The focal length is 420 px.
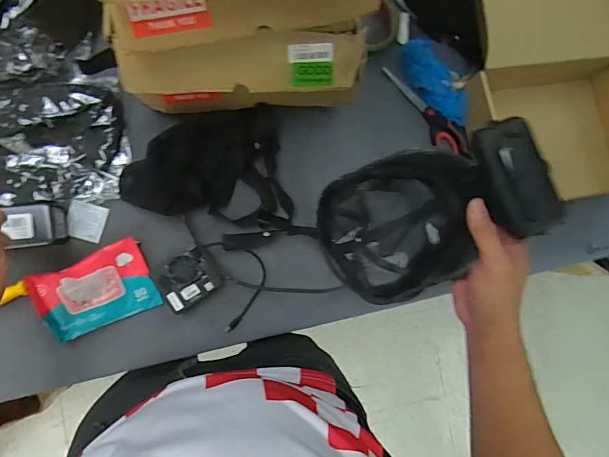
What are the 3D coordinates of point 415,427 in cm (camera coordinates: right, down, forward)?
(37.6, 67.2, 141.2)

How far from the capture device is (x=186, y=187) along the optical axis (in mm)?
543

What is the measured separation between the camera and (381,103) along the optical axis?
642mm

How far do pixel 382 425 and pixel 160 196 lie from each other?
1.243 meters

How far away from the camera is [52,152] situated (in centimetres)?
55.8

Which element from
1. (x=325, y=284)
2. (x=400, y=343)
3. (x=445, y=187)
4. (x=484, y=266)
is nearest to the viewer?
(x=484, y=266)

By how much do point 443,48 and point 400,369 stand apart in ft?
3.559

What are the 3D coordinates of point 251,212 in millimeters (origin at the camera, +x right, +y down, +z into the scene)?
(-75, -23, 593)

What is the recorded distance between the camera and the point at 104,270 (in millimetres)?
557

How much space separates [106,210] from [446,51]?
1.858 ft

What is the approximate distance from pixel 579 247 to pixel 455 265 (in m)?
0.414

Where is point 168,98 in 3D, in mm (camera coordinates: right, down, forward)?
(-181, -173, 559)

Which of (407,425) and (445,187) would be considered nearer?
(445,187)

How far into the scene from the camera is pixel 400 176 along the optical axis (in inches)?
17.56

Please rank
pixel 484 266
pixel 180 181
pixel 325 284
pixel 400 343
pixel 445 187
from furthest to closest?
pixel 400 343 > pixel 325 284 > pixel 180 181 > pixel 445 187 > pixel 484 266

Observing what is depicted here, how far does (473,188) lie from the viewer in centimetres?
40.9

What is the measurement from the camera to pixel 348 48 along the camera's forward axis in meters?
0.473

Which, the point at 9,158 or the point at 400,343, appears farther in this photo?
the point at 400,343

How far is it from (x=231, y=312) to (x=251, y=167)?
0.211 meters

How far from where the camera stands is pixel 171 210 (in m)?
0.552

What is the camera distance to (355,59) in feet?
1.583

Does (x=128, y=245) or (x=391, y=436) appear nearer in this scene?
(x=128, y=245)

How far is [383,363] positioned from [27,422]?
1.123 metres
